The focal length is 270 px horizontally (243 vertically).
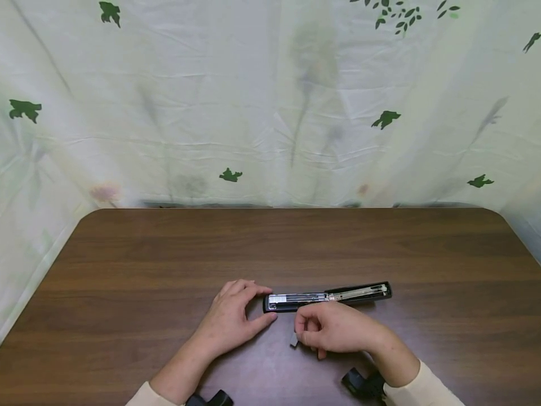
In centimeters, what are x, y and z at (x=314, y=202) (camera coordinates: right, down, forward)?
(10.6, -0.2, 63.7)

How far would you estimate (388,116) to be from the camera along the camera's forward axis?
483 millimetres

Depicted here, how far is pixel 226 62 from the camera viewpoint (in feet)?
1.362

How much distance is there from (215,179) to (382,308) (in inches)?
17.74

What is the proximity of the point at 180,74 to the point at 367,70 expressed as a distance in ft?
0.927

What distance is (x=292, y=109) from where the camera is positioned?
18.98 inches

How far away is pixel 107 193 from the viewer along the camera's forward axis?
0.632m

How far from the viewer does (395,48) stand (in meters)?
0.375

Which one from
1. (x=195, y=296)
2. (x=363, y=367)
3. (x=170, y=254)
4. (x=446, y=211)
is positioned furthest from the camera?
(x=446, y=211)

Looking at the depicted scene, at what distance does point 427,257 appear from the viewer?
0.551 m

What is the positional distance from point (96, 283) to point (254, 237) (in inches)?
11.96

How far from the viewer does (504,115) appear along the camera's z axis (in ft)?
1.534

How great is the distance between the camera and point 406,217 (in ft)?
2.068

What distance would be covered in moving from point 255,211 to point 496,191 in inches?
23.03

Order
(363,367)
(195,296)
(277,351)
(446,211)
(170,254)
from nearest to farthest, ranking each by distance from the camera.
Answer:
(363,367) → (277,351) → (195,296) → (170,254) → (446,211)

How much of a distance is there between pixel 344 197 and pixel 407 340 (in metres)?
0.342

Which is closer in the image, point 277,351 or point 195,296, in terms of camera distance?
point 277,351

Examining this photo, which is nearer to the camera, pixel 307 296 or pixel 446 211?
pixel 307 296

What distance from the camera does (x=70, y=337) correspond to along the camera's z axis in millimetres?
469

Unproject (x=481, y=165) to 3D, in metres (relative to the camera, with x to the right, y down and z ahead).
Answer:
(0.470, -0.094, 0.563)

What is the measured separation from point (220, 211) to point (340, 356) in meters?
0.406

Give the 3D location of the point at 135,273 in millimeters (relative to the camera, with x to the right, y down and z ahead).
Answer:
(-256, 151, 544)

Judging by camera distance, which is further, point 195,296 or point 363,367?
point 195,296
